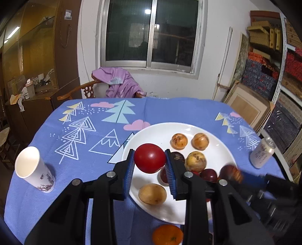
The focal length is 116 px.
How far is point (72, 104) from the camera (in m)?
0.414
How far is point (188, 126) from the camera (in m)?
0.313
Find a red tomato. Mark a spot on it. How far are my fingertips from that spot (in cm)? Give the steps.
Where the fingertips would meet: at (149, 154), depth ≈ 13.1 cm
Red tomato: at (150, 158), depth ≈ 10.1 cm
Ahead = object depth - fingertip depth = 10.1 - 13.1 = -3.0 cm
Right of the fingertips ≈ 0.1 cm
Down from the fingertips ≈ -0.4 cm
Distance = √(ahead² + right² + down²) = √((-3.0)² + 0.1² + (-0.4)²) = 3.0 cm
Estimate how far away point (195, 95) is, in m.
1.336
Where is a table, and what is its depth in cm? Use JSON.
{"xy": [94, 160], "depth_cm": 23.6}
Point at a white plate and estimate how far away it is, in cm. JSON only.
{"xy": [160, 132], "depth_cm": 30.1}
